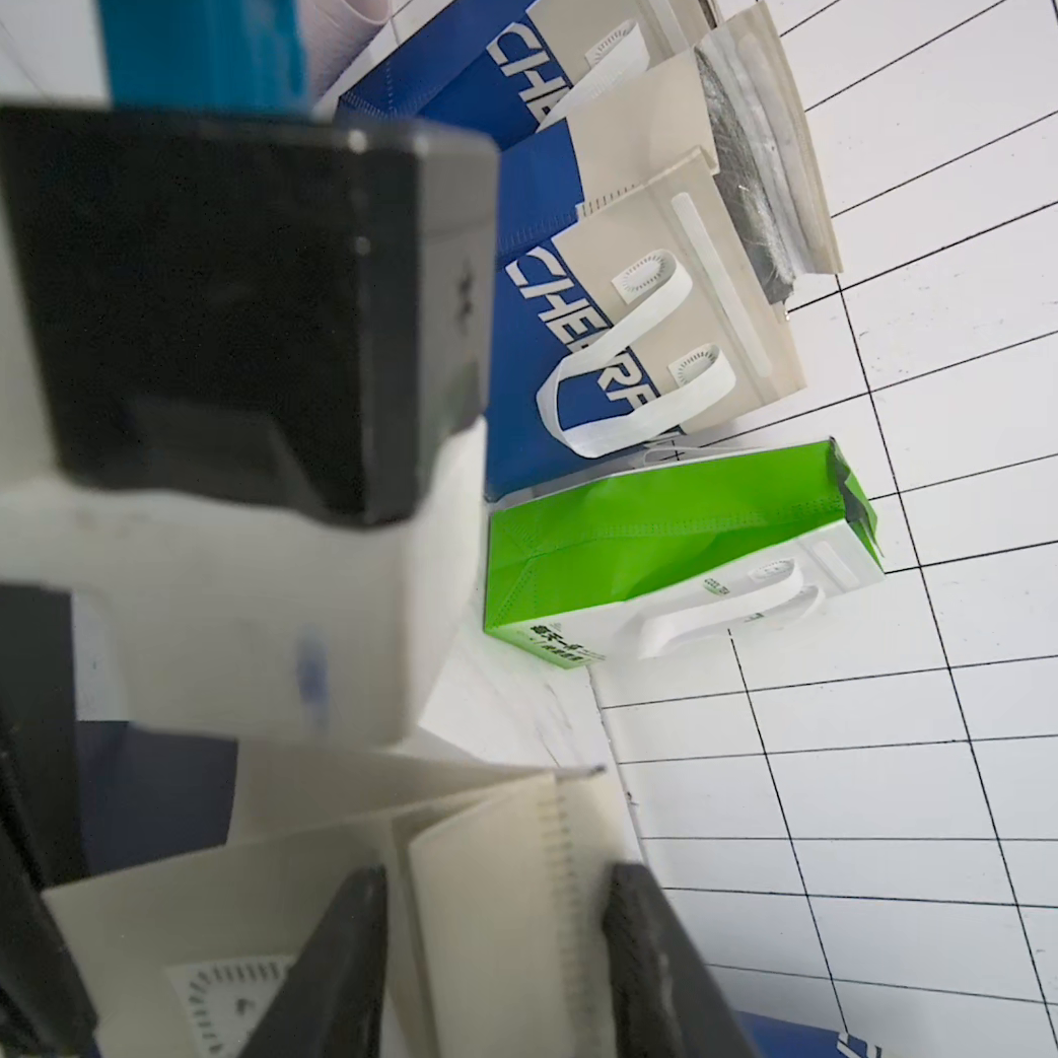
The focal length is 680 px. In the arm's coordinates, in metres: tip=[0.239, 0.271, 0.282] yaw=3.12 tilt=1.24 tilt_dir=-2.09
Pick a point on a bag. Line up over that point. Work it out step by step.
Bag: pixel (664, 556)
Spot straight below the gripper: (504, 903)
Offset right in the picture ~ 0.312 m
Offset up in the picture ~ 0.203 m
Picture right, in the arm's axes = (cos(yaw), sin(yaw)) = (cos(3.12), sin(3.12)) = (-1.000, 0.022)
Picture up, in the arm's axes = (-sin(yaw), cos(yaw)) = (-0.022, -1.000)
Move = offset right * picture right + offset up * picture up = 0.312 * (-1.000, 0.022) + 0.203 * (-0.022, -1.000) = (-0.316, -0.196) m
Goal = tip + move = (0.239, 0.271) + (-0.316, -0.196) = (-0.077, 0.075) m
Length of the move = sqrt((-0.316)**2 + (-0.196)**2) = 0.372 m
Already lined up (within 0.02 m)? 0.372 >= 0.02, so no
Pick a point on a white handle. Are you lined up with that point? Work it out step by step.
White handle: pixel (611, 433)
Spot straight below the gripper: (504, 903)
Offset right in the picture ~ 0.261 m
Offset up in the picture ~ 0.272 m
Picture right, in the arm's axes = (cos(yaw), sin(yaw)) = (cos(3.12), sin(3.12)) = (-1.000, 0.022)
Picture up, in the arm's axes = (-sin(yaw), cos(yaw)) = (-0.022, -1.000)
Move = offset right * picture right + offset up * picture up = 0.261 * (-1.000, 0.022) + 0.272 * (-0.022, -1.000) = (-0.267, -0.266) m
Goal = tip + move = (0.239, 0.271) + (-0.267, -0.266) = (-0.028, 0.005) m
Length of the move = sqrt((-0.267)**2 + (-0.266)**2) = 0.377 m
Lined up (within 0.02 m)? 0.377 >= 0.02, so no
